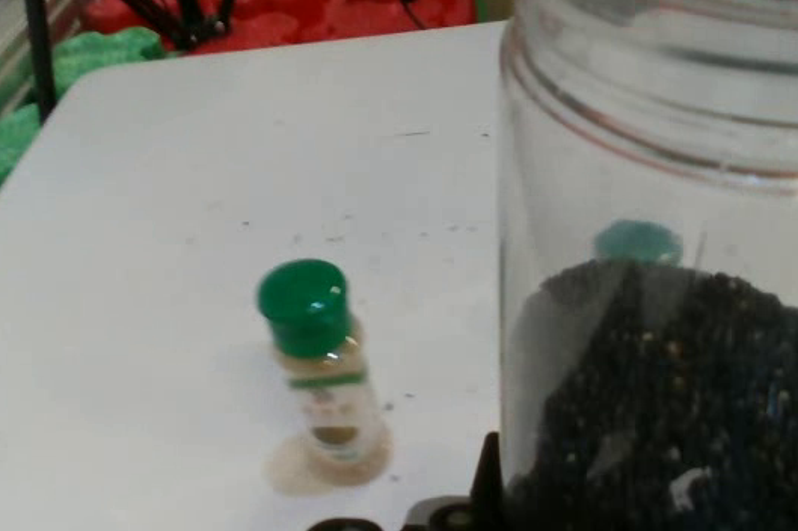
Suppose the left side of the image were blacked out. Would the jar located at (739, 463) be hidden?
No
When pixel columns are numbered from the left, which object has the smaller column index, the jar or the spice bottle located at (303, 294)?
The spice bottle
